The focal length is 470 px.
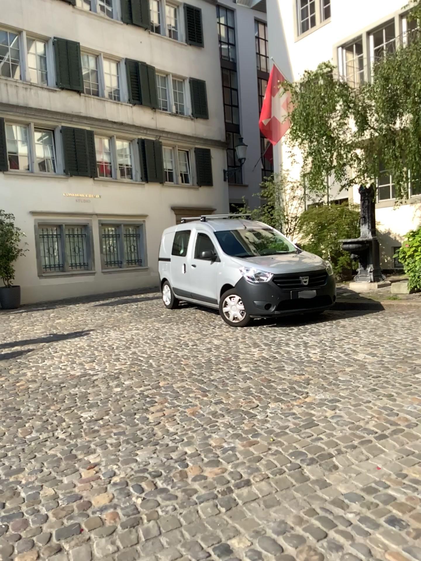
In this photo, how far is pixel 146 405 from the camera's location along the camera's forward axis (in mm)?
3930

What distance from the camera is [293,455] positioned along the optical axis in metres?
2.86

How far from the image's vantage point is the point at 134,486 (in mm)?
2658

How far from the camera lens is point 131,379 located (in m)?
4.73

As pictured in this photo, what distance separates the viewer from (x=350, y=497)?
2387 millimetres

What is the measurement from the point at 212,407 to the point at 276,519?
1.51 metres

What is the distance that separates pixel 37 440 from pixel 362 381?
2.64 meters

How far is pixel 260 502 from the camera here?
2424mm

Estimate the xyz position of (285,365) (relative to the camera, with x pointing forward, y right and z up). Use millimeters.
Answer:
(4660, 736, -871)

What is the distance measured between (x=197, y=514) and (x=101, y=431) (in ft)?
4.34

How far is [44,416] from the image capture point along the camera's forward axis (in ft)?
12.6

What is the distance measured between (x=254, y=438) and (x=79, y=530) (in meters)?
1.27

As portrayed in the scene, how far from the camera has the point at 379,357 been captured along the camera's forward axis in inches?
182

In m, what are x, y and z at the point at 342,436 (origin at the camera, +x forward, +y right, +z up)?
(3.05, 0.86, -1.03)

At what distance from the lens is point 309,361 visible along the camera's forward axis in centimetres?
472

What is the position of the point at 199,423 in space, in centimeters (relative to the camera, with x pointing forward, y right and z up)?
(346, -9, -107)
